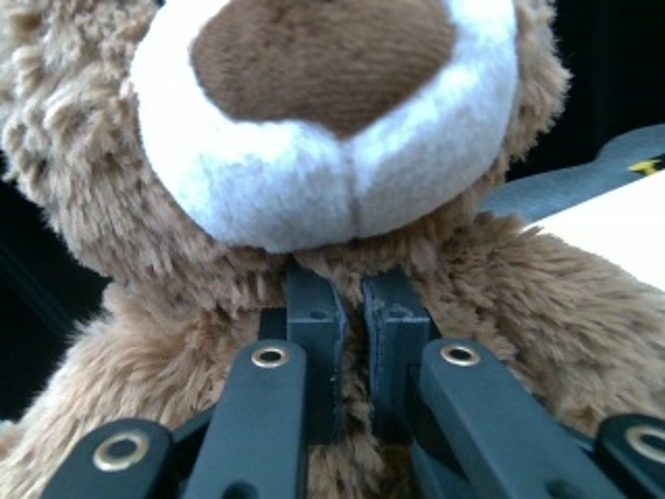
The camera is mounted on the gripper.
Checking the point at (568, 333) against the point at (90, 28), the one with less depth is the point at (90, 28).
Seen from the camera, the point at (414, 121) lies at a depth of 81 mm.
In the real scene, the point at (90, 28) and the point at (568, 333) are separated by 115 mm, point to point.
The camera is separated from the point at (422, 104) by 81 mm.
The scene depth at the point at (277, 80) is 77 mm.
The 3D distance between the point at (341, 82) and the point at (414, 121) comes to 15 mm.
The estimated depth of the point at (341, 82) from the camera is 77 mm.
The scene depth at the point at (397, 379) is 82 mm.
